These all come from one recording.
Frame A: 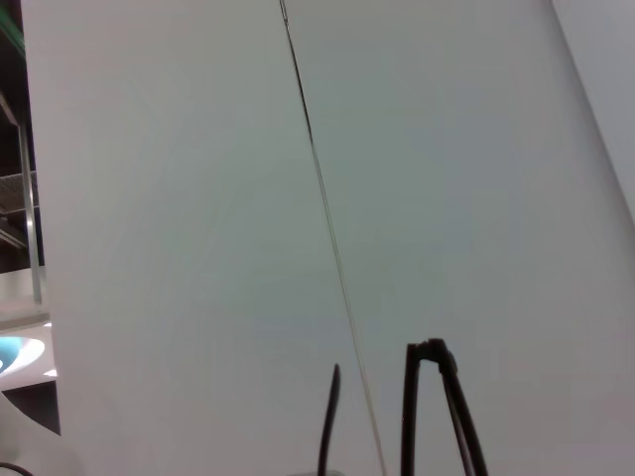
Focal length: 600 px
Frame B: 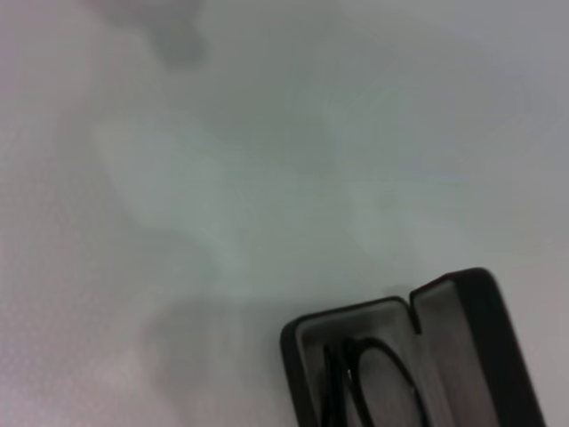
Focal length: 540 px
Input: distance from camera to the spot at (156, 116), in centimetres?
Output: The camera is 27.0 centimetres from the spot at (156, 116).
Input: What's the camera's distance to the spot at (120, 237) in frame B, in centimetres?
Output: Estimated at 24.3 centimetres.
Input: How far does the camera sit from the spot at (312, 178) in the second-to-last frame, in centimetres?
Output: The depth is 72.0 centimetres.
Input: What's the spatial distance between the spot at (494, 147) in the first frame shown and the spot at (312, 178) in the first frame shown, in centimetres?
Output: Roughly 21.9 centimetres.
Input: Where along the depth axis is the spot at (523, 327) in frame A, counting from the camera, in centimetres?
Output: 67.0 centimetres, roughly.
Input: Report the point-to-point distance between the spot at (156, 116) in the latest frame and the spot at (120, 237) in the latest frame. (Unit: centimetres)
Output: Around 6.6 centimetres.
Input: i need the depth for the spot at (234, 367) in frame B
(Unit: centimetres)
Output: It's about 25.0 centimetres away.
